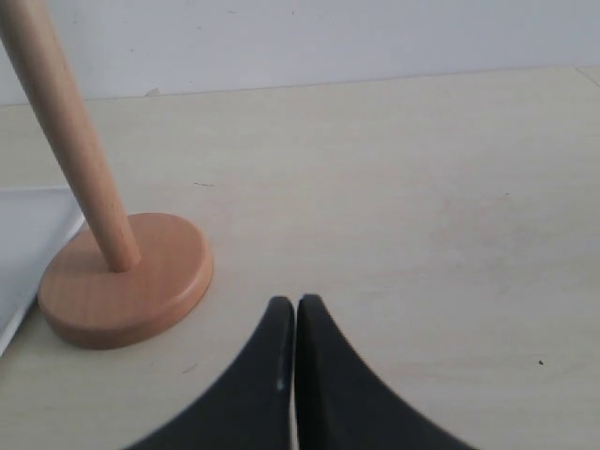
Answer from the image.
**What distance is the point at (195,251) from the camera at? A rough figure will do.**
360 mm

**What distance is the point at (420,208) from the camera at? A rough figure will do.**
412 mm

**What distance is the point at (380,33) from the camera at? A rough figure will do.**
609 mm

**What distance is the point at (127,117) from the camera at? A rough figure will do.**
620 mm

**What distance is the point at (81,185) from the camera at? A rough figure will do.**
291 mm

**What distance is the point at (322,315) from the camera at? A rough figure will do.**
105 mm

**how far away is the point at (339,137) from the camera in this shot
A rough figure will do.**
529 mm

